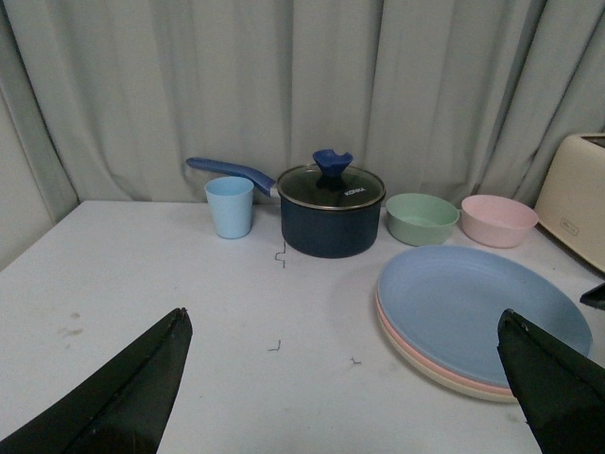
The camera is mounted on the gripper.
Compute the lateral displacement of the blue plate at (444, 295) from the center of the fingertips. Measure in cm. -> Right 17.4cm
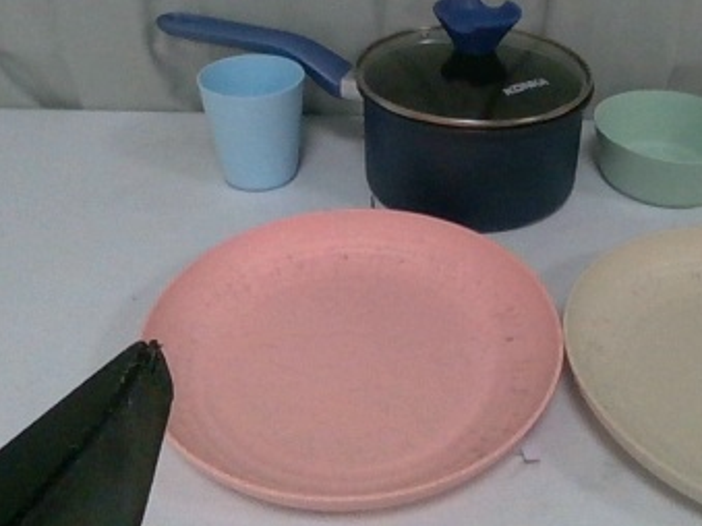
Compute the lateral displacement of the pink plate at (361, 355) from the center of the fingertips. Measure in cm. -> Left 3.8cm
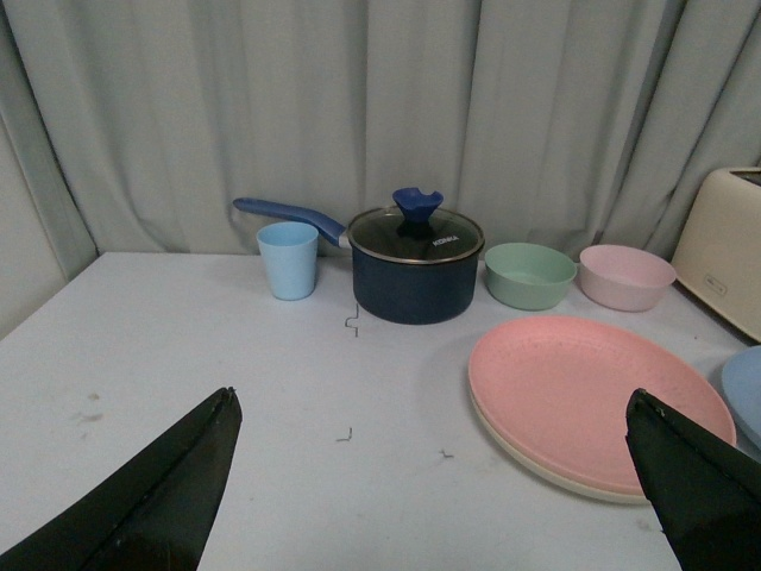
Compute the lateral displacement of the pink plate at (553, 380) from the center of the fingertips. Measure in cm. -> Right 16.5cm
